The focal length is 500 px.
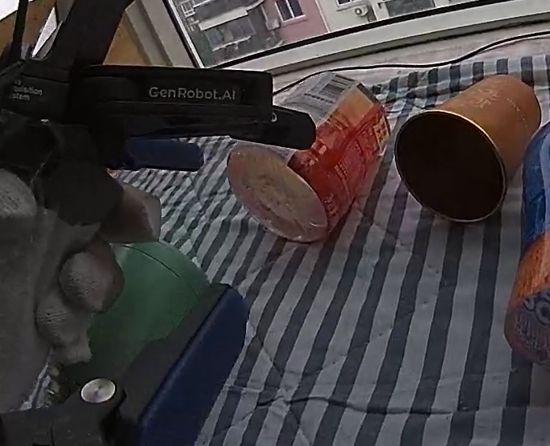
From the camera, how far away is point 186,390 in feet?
0.299

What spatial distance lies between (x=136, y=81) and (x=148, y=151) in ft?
0.391

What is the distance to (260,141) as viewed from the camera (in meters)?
0.231

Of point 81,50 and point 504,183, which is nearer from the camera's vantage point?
point 81,50

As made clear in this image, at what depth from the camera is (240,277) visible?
34.6 cm

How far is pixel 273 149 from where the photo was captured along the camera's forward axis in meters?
0.293

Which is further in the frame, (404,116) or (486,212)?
(404,116)

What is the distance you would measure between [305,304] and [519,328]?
5.71 inches

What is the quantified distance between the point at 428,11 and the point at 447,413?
1.691 ft

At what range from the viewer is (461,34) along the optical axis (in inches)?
20.37

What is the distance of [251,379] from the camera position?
27.1 cm

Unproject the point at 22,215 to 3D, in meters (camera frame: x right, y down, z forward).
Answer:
(-0.095, 0.001, 0.167)

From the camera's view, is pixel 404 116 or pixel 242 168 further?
pixel 404 116

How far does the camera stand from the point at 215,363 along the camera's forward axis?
10.3 centimetres

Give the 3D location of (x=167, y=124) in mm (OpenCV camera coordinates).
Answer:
(-44, -37, 192)

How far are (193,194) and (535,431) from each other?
37.6 cm

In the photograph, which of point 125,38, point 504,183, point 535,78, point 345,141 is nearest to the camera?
point 504,183

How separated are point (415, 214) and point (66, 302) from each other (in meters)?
0.213

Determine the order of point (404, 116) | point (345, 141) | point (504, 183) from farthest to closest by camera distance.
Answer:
point (404, 116), point (345, 141), point (504, 183)

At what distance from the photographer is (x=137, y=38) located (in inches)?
28.71

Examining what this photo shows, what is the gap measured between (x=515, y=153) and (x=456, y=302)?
0.086m

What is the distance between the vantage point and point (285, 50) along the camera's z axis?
2.295 feet

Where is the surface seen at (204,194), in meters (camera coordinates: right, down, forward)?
(-0.067, -0.026, 0.466)
